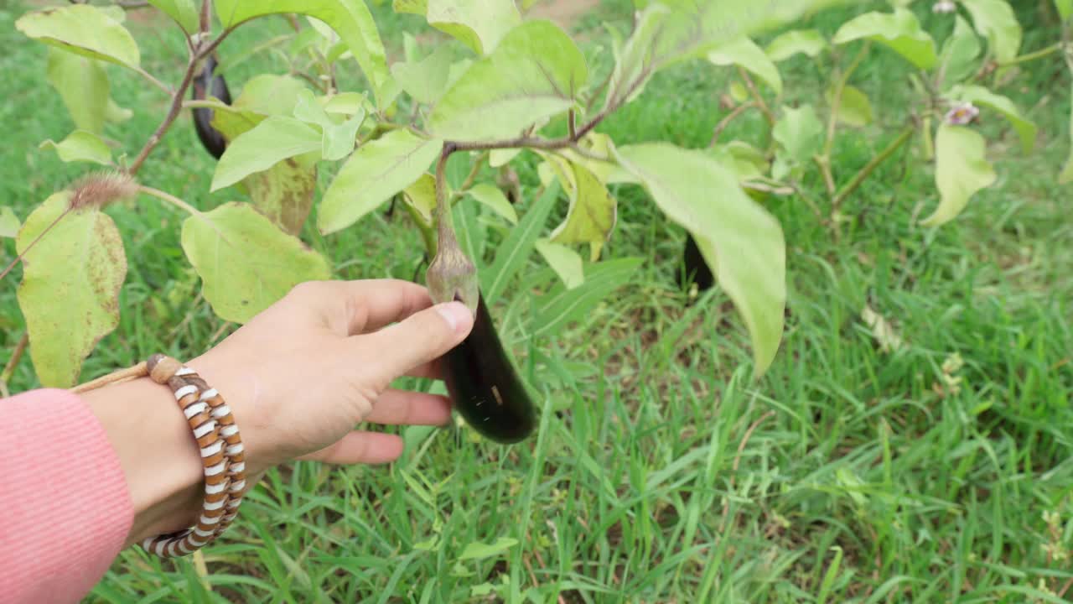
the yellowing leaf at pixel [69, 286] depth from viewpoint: 37.8 cm.
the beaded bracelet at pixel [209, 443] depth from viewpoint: 36.4 cm.
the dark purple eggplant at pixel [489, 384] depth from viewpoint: 43.8 cm.
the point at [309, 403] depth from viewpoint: 38.7 cm.
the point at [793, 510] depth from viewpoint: 53.2 cm.
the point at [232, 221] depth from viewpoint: 39.5 cm.
